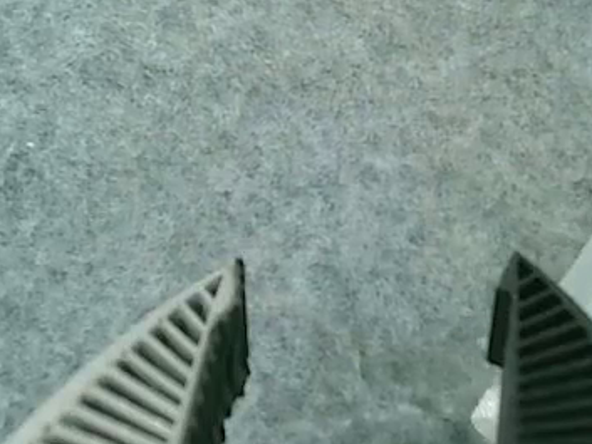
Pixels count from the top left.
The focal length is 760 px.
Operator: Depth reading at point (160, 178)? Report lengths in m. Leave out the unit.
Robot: 0.209
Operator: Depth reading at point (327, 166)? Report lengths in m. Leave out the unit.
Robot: 0.219
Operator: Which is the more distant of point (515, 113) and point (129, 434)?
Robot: point (515, 113)
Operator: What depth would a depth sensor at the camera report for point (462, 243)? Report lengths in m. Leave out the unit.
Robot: 0.221
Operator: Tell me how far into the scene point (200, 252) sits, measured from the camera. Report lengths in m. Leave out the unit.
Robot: 0.206
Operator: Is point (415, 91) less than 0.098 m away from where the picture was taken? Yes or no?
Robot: No.
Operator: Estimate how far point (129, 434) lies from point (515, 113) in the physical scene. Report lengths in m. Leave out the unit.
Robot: 0.180
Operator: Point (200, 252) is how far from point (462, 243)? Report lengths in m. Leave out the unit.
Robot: 0.076
